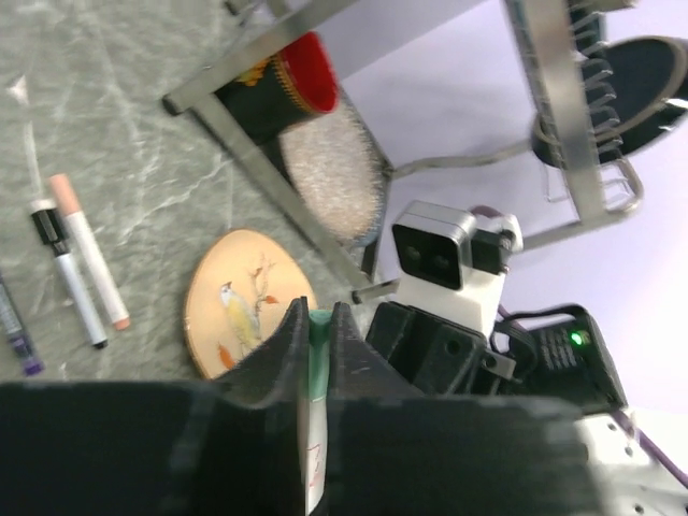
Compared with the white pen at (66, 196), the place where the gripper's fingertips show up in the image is lower.
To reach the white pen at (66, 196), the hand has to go left.
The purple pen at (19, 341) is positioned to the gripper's left.
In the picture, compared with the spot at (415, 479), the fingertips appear higher.
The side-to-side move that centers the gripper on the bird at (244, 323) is 96 mm to the left.
